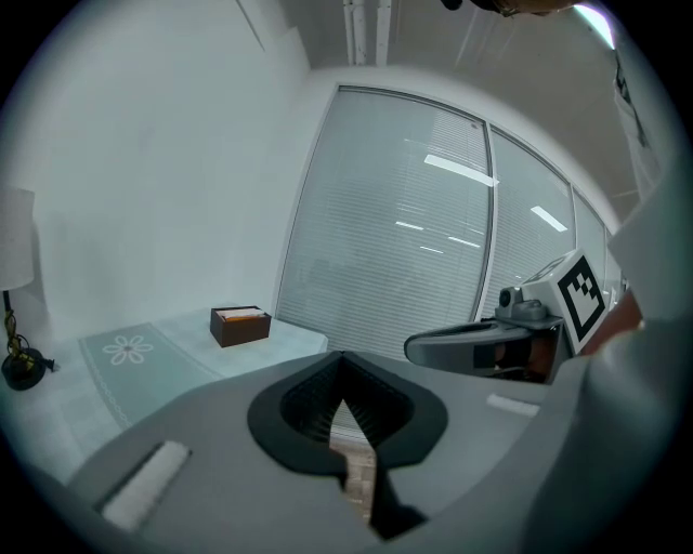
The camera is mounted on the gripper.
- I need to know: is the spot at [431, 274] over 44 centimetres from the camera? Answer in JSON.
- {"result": true}
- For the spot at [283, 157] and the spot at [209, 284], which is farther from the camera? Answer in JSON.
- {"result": "spot at [283, 157]"}
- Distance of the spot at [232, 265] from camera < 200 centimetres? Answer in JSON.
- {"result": true}
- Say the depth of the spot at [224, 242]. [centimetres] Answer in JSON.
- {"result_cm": 70.5}
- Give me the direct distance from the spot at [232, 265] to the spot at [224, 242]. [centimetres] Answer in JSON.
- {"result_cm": 14.7}
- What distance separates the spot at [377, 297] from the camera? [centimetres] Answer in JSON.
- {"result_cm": 81.6}
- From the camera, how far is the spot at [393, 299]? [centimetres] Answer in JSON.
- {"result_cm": 81.2}
